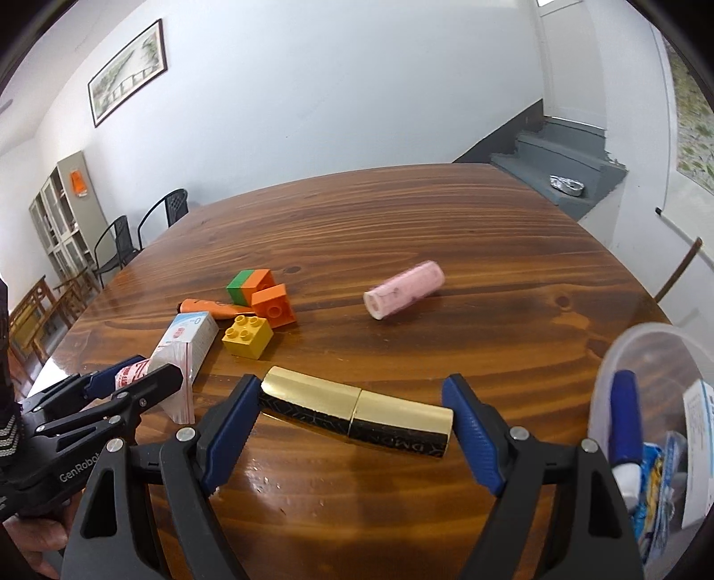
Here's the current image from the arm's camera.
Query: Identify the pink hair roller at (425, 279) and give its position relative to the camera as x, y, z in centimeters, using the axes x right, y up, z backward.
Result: 6.2, 2.3, -22.5
